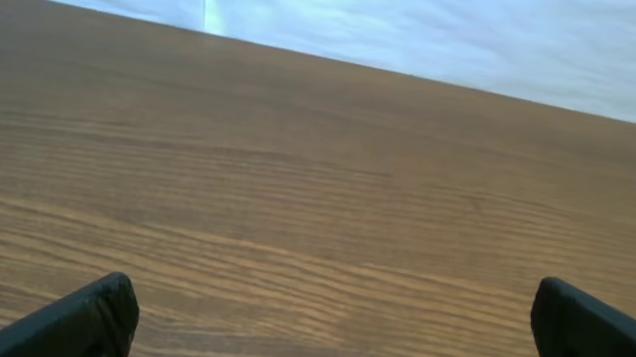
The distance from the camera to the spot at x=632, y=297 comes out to 339 mm.
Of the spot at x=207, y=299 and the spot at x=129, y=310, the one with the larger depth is the spot at x=207, y=299.
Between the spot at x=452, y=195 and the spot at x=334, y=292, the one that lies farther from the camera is the spot at x=452, y=195.
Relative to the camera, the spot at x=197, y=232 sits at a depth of 323 mm.
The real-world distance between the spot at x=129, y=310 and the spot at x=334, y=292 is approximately 216 mm.
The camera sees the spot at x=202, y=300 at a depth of 277 mm.
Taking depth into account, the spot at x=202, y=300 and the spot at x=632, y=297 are 357 mm apart.
